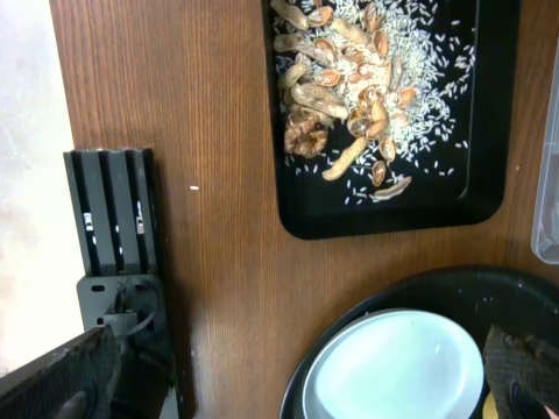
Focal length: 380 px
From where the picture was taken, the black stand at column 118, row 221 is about 12.3 in away.
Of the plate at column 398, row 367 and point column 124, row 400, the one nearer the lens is point column 124, row 400.
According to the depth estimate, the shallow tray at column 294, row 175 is 12.8 in from the camera.
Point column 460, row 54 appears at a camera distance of 11.9 in.
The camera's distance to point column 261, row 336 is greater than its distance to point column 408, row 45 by 2.8 in.
